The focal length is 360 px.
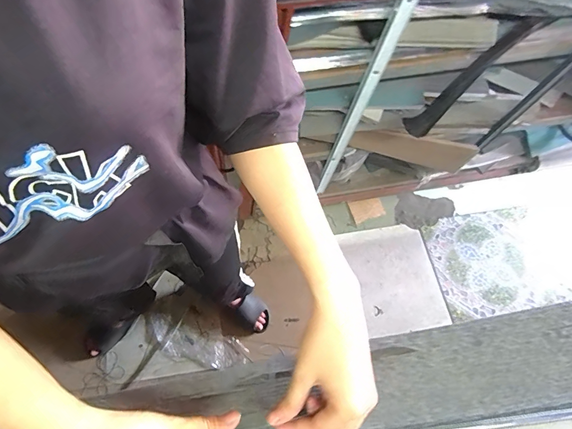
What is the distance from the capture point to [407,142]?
1.102 metres

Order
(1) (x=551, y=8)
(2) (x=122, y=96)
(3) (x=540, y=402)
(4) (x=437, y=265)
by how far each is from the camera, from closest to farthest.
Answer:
(2) (x=122, y=96), (3) (x=540, y=402), (1) (x=551, y=8), (4) (x=437, y=265)

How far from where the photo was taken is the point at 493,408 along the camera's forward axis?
0.398 meters

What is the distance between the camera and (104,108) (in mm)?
179

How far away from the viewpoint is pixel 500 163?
154.8 centimetres

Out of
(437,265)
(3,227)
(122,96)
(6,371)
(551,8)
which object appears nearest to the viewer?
(122,96)

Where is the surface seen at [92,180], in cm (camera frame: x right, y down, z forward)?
(-12.0, -2.1, 21.0)

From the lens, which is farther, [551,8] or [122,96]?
[551,8]

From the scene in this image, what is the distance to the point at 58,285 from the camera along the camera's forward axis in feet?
1.243

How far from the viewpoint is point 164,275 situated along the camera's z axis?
1.381 m

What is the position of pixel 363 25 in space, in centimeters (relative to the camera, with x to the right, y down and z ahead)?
(13.6, -34.1, 65.5)

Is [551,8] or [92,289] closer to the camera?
[92,289]

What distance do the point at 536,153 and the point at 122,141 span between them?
1.786m

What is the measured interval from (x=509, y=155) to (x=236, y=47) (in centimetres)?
158.0

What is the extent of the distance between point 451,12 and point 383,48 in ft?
0.435

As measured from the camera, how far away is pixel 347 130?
964 millimetres

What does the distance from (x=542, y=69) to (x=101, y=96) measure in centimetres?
134.2

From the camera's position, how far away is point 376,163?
139.5cm

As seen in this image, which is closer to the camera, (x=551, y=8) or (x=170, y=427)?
(x=170, y=427)

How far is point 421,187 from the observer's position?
1518 mm

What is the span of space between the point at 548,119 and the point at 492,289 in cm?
67.2

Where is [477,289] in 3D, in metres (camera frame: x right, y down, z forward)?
(0.745, 0.294, 1.522)

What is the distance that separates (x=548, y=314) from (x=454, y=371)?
13.6 centimetres
